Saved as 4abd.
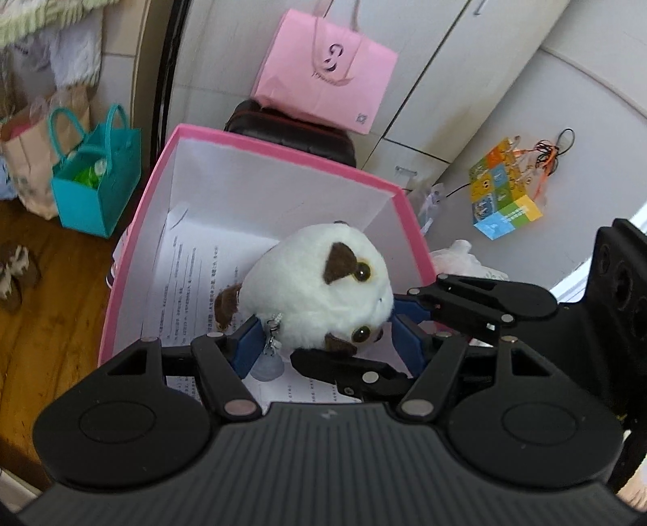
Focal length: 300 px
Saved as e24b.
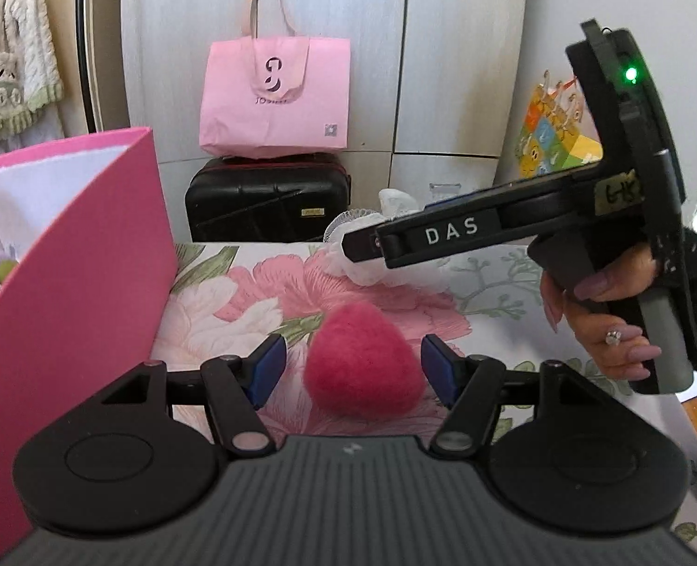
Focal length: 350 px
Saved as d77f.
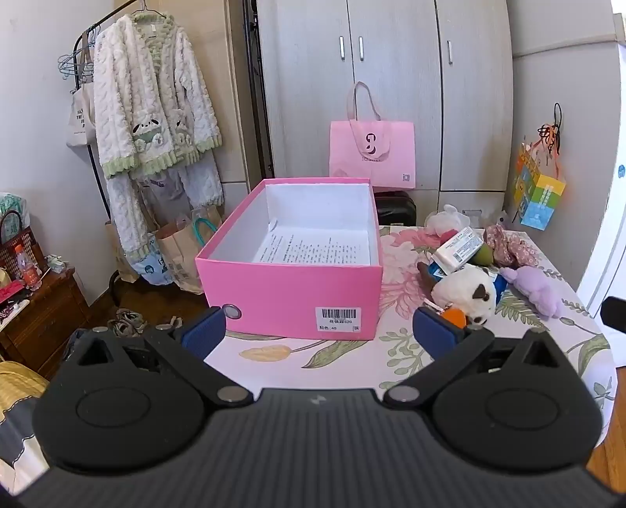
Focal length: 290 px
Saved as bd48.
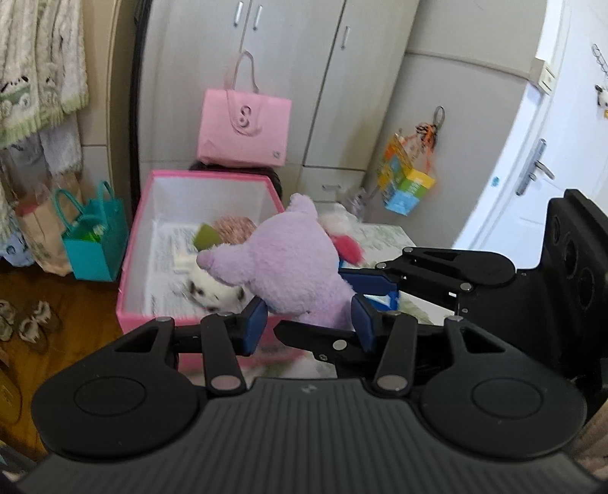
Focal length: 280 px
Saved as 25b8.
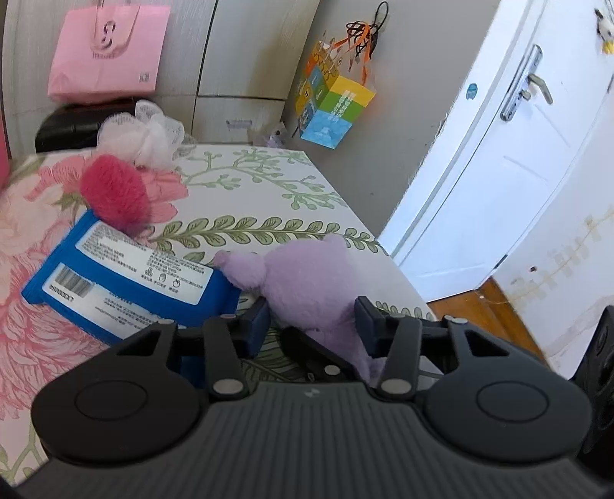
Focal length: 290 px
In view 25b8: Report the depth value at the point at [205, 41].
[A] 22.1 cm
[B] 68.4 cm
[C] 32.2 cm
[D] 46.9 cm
B
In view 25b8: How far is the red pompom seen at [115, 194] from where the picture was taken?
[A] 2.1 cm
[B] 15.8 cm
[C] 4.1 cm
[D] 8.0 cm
B
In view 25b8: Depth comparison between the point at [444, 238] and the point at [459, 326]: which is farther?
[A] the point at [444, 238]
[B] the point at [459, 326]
A
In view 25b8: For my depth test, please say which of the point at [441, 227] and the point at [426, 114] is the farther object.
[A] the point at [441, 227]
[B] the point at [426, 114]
A
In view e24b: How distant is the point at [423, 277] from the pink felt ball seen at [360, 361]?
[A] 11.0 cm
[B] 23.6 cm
A
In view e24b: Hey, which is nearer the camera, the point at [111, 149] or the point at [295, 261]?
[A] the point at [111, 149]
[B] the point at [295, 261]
A
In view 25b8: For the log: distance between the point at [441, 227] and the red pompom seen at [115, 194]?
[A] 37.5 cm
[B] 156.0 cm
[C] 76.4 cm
C
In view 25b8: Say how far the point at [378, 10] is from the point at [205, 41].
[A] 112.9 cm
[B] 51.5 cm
B
